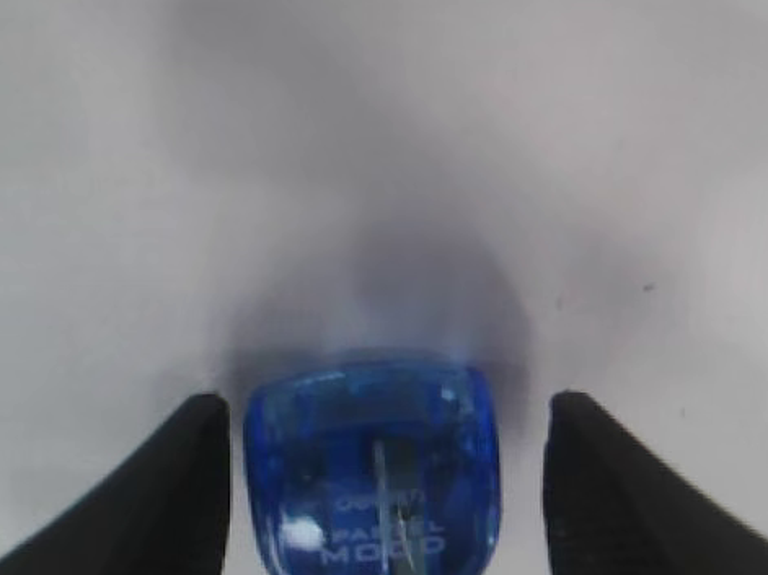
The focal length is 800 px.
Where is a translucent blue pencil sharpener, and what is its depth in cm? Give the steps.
Pixel: (369, 455)
Edges: (251, 507), (500, 488)
Size in pixels = sqrt((500 - 251)^2 + (507 - 488)^2) = 250 px
True size ≈ 3.5 cm
Distance = focal length * true size / size in pixels = 800 * 3.5 / 250 = 11.2 cm
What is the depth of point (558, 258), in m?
0.12
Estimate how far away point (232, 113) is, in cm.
10.9
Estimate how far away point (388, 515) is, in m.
0.11
